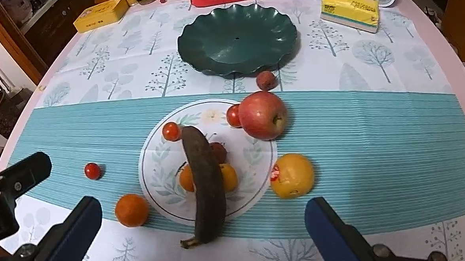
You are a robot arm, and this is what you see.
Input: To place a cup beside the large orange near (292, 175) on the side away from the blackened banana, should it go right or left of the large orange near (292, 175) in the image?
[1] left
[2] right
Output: [2] right
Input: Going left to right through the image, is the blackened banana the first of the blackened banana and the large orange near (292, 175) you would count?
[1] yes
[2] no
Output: [1] yes
